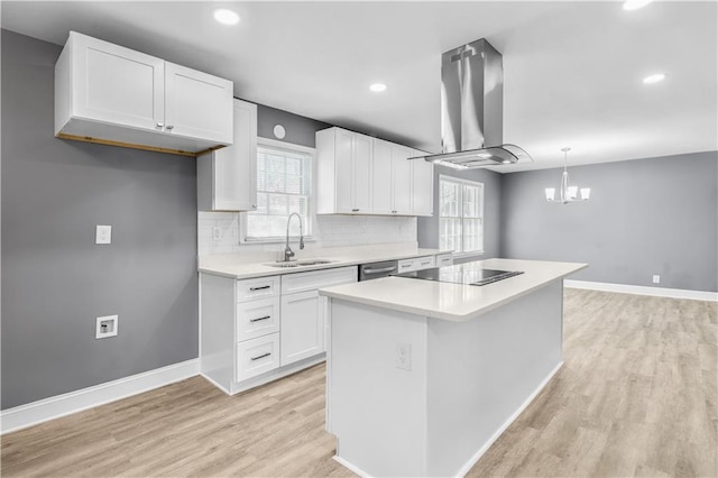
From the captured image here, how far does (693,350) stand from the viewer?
3686mm

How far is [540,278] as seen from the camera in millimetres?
2418

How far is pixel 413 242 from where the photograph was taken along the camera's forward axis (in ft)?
18.2

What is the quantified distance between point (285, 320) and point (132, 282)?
1165mm

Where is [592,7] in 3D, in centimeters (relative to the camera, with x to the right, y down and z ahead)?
(129, -128, 203)

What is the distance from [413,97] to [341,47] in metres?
1.10

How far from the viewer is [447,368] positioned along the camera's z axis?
1742 mm

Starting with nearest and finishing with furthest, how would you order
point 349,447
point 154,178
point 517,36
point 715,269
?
point 349,447 < point 517,36 < point 154,178 < point 715,269

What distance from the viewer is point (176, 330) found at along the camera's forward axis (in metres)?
3.00

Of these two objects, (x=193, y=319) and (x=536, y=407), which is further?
(x=193, y=319)

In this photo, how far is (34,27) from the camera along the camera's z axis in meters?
2.21

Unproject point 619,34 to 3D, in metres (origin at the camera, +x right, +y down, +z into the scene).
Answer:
(1.64, -1.29, 2.31)

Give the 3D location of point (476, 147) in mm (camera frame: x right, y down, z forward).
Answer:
(807, -629, 2533)

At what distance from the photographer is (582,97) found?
11.2 feet

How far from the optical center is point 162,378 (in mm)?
2889

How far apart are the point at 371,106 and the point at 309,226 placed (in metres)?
1.39

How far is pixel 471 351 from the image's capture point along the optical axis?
1941 mm

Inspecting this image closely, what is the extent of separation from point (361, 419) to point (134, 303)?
1957 millimetres

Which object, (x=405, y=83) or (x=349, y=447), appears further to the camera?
(x=405, y=83)

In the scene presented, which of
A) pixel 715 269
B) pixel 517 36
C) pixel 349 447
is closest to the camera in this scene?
pixel 349 447

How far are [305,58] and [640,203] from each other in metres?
6.54

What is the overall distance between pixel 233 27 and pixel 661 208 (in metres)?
7.17

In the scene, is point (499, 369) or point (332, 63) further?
point (332, 63)
